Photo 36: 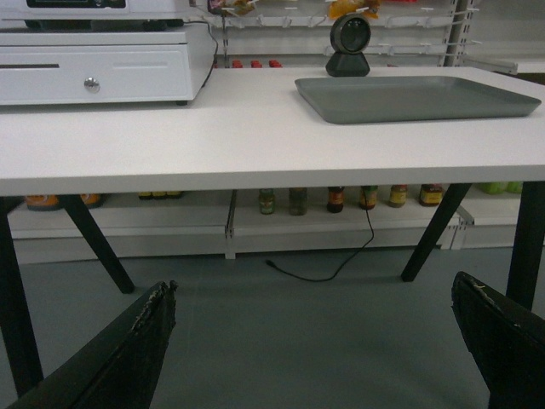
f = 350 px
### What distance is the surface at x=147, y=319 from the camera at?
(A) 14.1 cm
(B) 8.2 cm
B

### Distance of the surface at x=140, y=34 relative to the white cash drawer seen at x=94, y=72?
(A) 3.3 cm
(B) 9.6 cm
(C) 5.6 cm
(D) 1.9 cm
B

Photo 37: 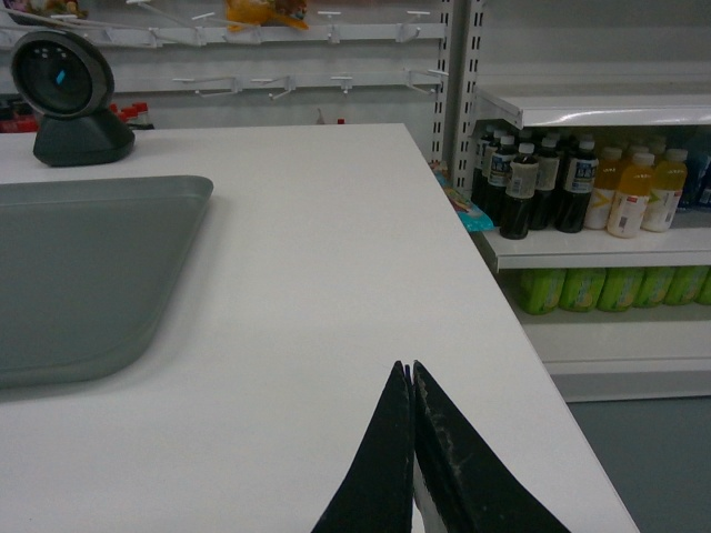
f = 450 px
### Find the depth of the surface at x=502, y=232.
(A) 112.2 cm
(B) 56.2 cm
A

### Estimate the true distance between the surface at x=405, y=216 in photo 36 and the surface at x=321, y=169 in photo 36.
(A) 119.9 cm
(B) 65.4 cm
A

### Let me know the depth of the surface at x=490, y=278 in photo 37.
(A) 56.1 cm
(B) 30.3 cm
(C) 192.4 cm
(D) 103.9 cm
B

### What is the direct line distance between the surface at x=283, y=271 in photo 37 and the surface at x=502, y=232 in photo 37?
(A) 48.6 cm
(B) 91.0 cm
B

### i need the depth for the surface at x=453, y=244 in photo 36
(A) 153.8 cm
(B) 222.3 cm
A

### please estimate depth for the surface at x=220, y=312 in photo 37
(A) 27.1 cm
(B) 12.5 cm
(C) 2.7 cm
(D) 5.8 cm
A

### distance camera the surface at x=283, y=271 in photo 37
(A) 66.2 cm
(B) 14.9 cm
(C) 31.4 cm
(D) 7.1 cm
C

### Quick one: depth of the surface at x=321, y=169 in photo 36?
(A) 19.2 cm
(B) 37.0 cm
B

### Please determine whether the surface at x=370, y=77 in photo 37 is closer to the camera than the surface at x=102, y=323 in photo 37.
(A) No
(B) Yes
A

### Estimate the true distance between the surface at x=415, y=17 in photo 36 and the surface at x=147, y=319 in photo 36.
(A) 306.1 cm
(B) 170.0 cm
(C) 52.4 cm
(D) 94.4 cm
B

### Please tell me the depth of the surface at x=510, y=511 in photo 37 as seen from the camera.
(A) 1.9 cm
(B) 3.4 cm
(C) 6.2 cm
C

